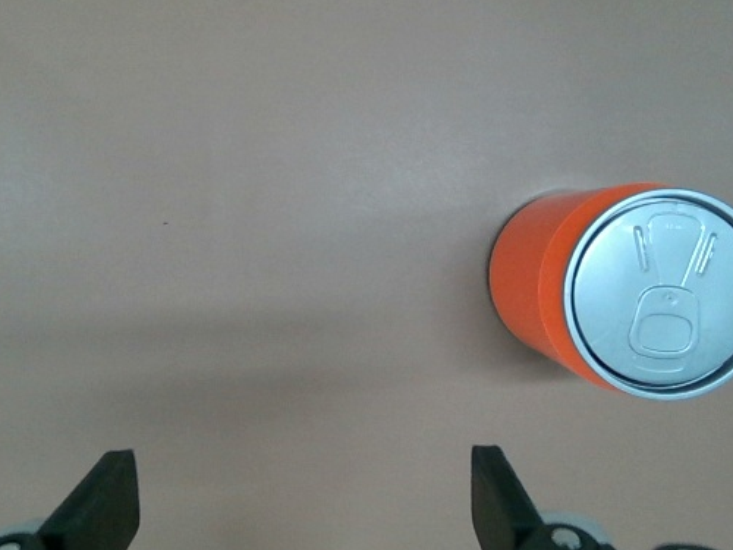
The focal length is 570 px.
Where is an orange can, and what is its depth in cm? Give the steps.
Position in the image: (639, 285)
Edges: (606, 386), (656, 184)
Span in the image = sqrt((656 - 606)^2 + (386 - 184)^2) = 208 px
Physical span ≈ 16.2 cm
Depth = focal length * physical span / span in the image = 570 * 16.2 / 208 = 44.4 cm
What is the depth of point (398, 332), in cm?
64.9
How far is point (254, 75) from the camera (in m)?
0.636
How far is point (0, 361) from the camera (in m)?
0.657
